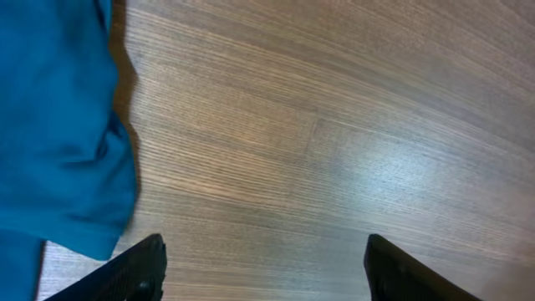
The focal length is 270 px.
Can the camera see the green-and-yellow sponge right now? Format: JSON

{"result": false}

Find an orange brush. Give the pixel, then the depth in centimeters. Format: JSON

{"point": null, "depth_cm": null}

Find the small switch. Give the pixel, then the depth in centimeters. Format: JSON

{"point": null, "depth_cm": null}

